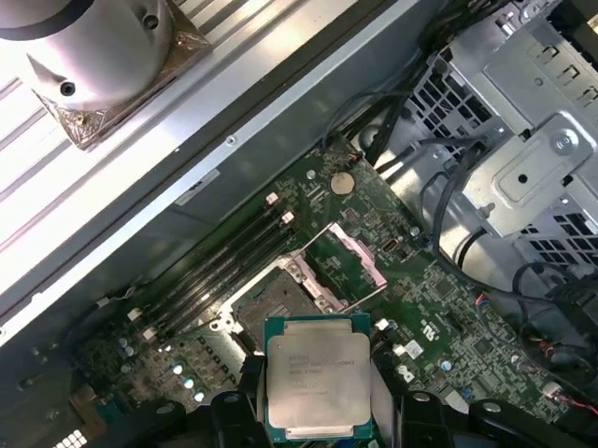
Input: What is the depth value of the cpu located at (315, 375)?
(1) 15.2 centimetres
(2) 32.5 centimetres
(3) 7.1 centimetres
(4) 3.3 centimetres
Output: 1
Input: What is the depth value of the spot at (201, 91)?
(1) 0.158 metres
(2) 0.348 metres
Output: 2
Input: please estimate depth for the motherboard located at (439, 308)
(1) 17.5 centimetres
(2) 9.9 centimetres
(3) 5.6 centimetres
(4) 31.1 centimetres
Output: 4
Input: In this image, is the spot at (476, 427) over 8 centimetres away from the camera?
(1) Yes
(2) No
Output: 1
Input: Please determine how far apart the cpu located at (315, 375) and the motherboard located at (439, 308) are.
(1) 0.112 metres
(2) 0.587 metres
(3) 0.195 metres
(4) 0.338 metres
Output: 3
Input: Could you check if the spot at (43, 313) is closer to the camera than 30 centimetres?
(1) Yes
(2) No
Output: 1
